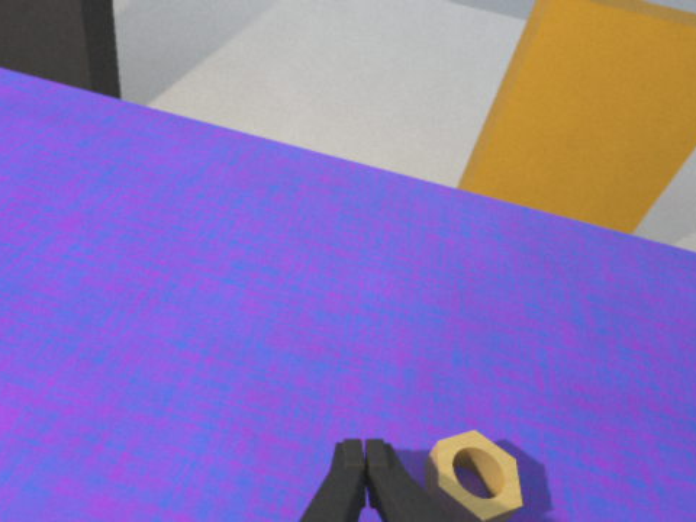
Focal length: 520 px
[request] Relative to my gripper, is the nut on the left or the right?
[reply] Right, I think.
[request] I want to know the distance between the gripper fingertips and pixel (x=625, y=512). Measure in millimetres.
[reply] The fingertips are 93 mm from pixel (x=625, y=512).
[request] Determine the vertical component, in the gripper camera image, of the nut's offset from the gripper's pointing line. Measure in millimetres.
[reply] Target offset 8 mm down.
